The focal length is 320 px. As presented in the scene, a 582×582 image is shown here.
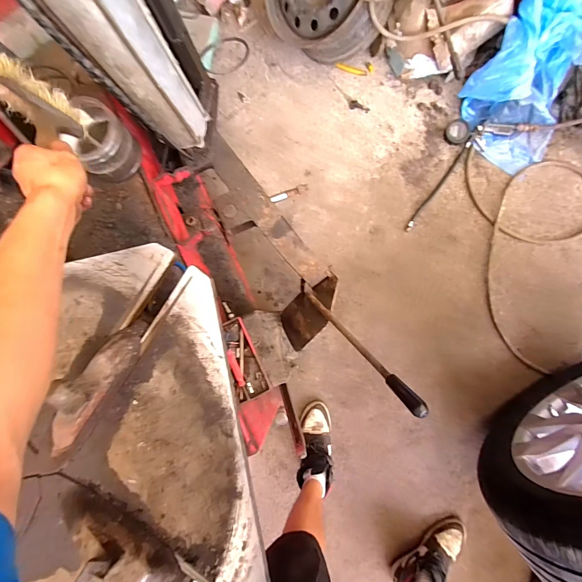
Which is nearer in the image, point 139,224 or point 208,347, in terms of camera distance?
point 208,347

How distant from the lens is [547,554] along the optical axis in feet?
1.795

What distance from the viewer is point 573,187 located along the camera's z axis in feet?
3.418

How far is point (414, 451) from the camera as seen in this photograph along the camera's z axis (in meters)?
1.034

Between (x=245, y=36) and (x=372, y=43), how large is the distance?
0.478 metres

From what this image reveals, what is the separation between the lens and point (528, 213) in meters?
1.053

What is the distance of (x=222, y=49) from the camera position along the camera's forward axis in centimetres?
119.2

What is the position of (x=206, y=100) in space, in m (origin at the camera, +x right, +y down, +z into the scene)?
(-0.190, -0.432, 0.728)

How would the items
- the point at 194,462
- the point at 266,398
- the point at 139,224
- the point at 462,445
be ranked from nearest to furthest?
the point at 194,462, the point at 139,224, the point at 266,398, the point at 462,445

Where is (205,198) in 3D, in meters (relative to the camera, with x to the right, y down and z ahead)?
(-0.222, -0.244, 0.847)

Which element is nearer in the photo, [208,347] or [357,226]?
[208,347]

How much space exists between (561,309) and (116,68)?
4.295 feet

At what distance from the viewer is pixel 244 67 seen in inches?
46.46

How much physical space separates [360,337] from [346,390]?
0.184 m

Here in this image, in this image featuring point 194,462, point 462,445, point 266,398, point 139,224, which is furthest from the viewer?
point 462,445

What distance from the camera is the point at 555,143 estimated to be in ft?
3.478

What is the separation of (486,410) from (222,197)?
1024 mm

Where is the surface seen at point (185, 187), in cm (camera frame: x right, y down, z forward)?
(-26.5, -26.2, 81.6)

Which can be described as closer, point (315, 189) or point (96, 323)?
point (96, 323)

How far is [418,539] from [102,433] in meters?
1.020

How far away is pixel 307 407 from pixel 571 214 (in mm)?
1086

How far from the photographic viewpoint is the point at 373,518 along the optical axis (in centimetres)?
99.5

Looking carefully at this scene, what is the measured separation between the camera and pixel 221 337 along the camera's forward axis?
0.406 m
